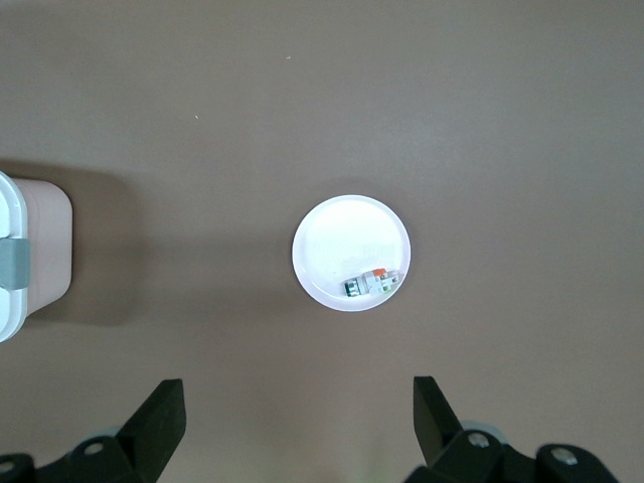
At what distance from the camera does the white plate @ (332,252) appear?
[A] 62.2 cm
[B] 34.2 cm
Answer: [A]
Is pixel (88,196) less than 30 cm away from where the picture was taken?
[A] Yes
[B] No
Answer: [B]
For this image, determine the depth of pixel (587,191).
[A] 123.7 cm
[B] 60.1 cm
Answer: [B]
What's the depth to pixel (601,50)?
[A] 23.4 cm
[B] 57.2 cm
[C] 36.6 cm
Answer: [B]
